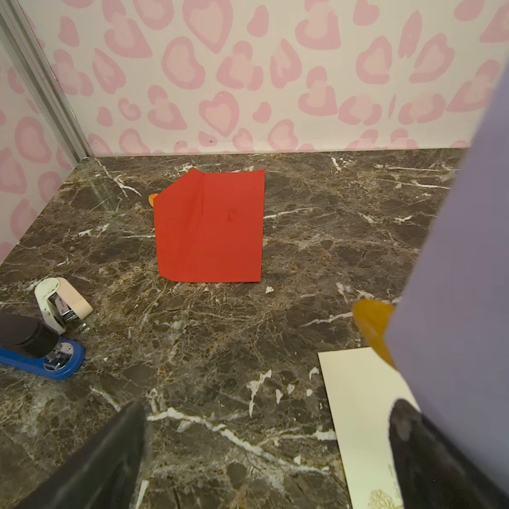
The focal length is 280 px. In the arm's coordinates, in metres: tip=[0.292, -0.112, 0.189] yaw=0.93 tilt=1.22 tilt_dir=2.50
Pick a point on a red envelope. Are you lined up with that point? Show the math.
Red envelope: at (210, 207)
Going straight down, the gripper lands at: (262, 487)
Offset right in the picture ≈ -0.079 m
Offset up in the picture ≈ 0.314 m
Picture right, in the arm's axes = (cos(yaw), sin(yaw)) = (cos(0.93), sin(0.93)) = (0.598, 0.802)
Picture up, in the arm's axes = (-sin(yaw), cos(yaw)) = (-0.802, 0.598)
Move = offset right × picture right + offset up × picture up = -0.079 × (0.598, 0.802) + 0.314 × (-0.802, 0.598) = (-0.299, 0.124) m
New position = tip + move = (0.292, -0.112) + (-0.299, 0.124) = (-0.007, 0.012) m
Distance to move = √((-0.299)² + 0.124²) = 0.324 m
Lined up (within 0.02 m)? 0.324 ≥ 0.02, so no
